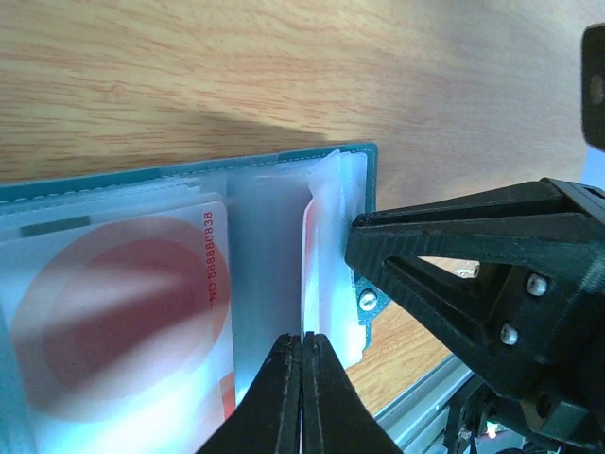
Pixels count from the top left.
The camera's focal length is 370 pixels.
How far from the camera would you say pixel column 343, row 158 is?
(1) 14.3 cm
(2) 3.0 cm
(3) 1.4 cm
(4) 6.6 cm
(1)
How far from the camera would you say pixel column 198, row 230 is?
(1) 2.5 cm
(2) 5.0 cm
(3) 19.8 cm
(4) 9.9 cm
(4)
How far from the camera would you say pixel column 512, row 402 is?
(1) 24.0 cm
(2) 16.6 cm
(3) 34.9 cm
(3)
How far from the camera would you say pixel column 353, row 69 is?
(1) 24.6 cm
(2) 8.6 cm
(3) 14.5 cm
(3)
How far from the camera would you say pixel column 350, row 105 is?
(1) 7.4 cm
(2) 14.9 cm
(2)
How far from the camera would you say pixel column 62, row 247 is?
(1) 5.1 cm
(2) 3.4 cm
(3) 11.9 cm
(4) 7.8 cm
(4)
